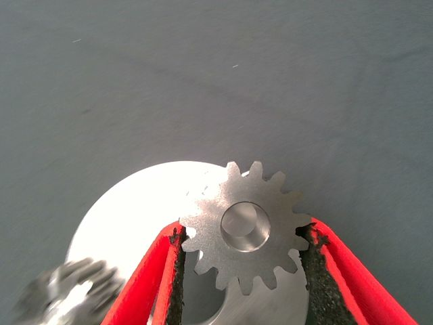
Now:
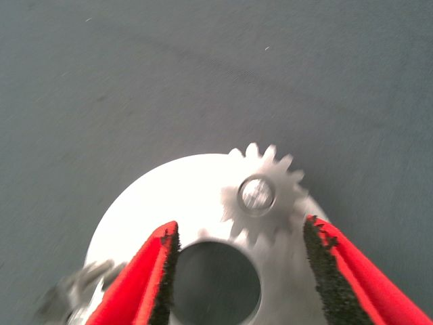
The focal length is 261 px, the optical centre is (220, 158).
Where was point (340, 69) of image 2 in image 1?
[302, 84]
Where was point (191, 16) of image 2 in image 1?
[168, 38]
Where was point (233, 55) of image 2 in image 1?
[206, 72]
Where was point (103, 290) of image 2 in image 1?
[78, 282]
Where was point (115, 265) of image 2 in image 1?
[93, 262]
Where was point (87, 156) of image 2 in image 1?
[73, 163]
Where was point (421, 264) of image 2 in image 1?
[375, 263]
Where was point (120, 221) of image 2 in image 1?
[99, 221]
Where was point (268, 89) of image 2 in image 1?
[237, 102]
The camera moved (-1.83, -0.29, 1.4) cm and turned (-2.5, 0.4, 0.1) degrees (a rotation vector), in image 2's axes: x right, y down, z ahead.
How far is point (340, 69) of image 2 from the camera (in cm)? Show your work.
Same point in image 1: (302, 84)
Lens distortion: small
Without the rotation = (302, 84) rotated by (2.5, -0.4, -0.1) degrees = (301, 72)
Parallax in x = 301 − 340 = -39 px
Pixels from centre = 301 − 220 = 81 px
Depth = (focal length × move right − pixels from centre × move ahead) / parallax = (261 × (-1.83) − 81 × 1.4) / (-39) = (-477.63 − 113.4) / (-39) = -591.03 / (-39) = 15.2 cm
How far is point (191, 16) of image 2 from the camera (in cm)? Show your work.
Same point in image 1: (168, 38)
Lens distortion: small
Without the rotation = (168, 38) rotated by (2.5, -0.4, -0.1) degrees = (165, 24)
Parallax in x = 165 − 191 = -26 px
Pixels from centre = 165 − 220 = -55 px
Depth = (focal length × move right − pixels from centre × move ahead) / parallax = (261 × (-1.83) − (-55) × 1.4) / (-26) = (-477.63 − (-77)) / (-26) = -400.63 / (-26) = 15.4 cm
